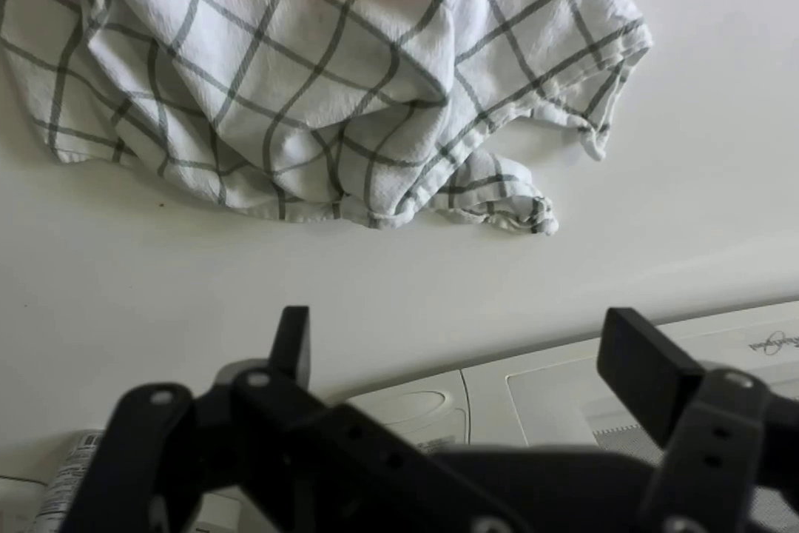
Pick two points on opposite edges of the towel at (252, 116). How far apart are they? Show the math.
Physical size ≈ 35.8 cm
Edges: (31, 116), (611, 116)
Size in the image = 611 - 31 = 580 px
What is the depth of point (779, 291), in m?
0.425
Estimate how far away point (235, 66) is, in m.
0.304
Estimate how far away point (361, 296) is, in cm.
41.2
